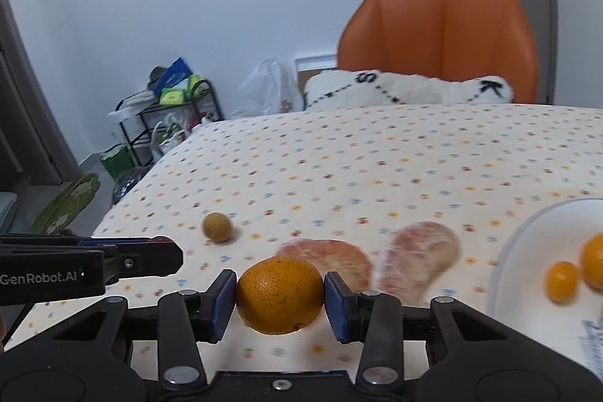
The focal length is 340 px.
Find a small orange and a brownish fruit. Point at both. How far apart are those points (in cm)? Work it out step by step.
Small orange: pixel (560, 281), depth ≈ 15.0 cm
Brownish fruit: pixel (280, 291), depth ≈ 12.6 cm
Gap in the image plane ≈ 17.1 cm
Depth gap = 15.0 - 12.6 = 2.4 cm
Straight-line distance = √(gap in the image plane² + depth gap²) = √(17.1² + 2.4²) = 17.3 cm
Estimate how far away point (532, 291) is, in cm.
16.2
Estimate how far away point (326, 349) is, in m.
0.193
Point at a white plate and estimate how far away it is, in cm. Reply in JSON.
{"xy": [557, 232], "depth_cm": 17.2}
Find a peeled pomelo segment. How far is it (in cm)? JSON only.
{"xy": [419, 252], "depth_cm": 21.5}
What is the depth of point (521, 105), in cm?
37.4
